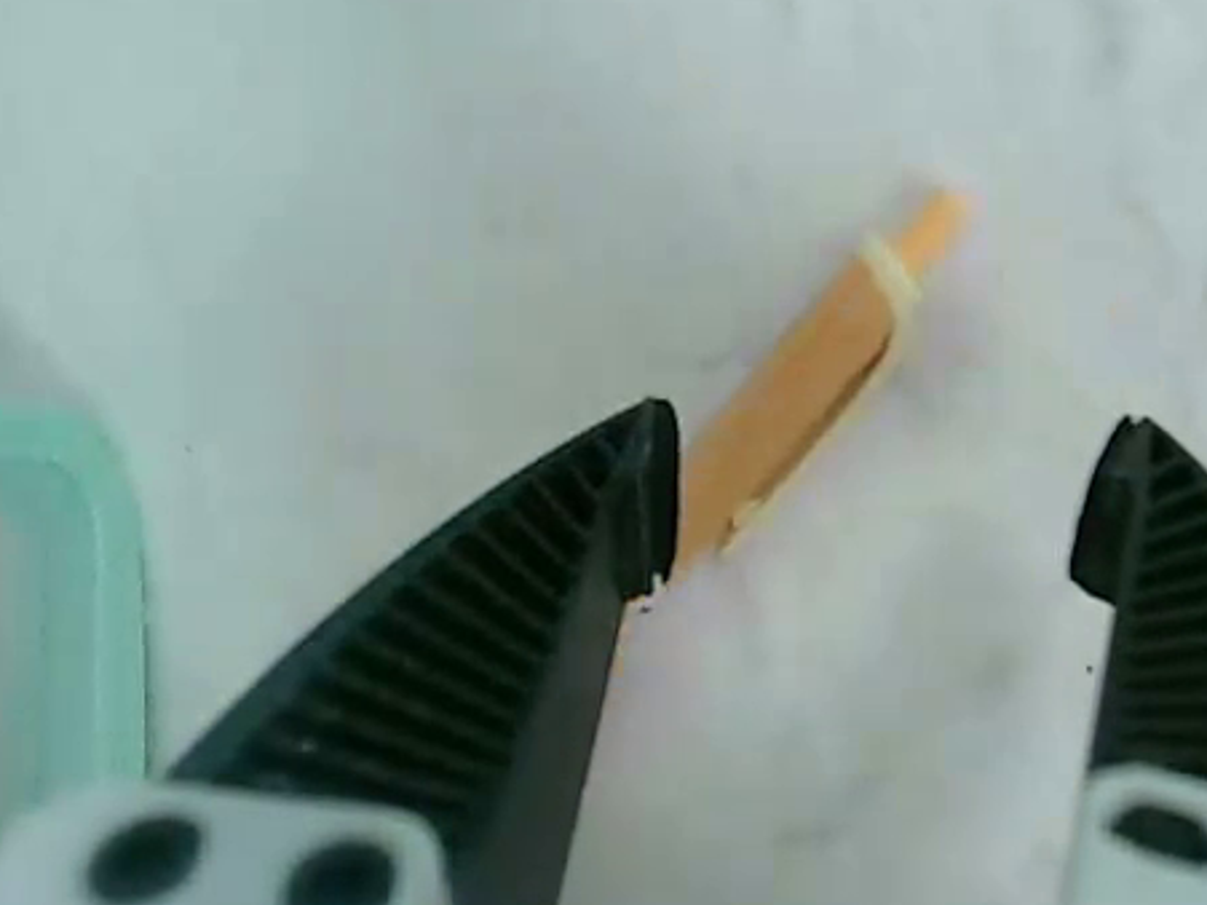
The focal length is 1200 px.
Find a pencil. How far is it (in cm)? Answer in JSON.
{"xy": [817, 368], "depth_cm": 17.3}
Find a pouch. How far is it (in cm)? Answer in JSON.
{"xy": [22, 547], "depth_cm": 21.8}
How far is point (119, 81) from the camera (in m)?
0.21
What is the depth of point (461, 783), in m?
0.09
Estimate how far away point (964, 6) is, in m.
0.17
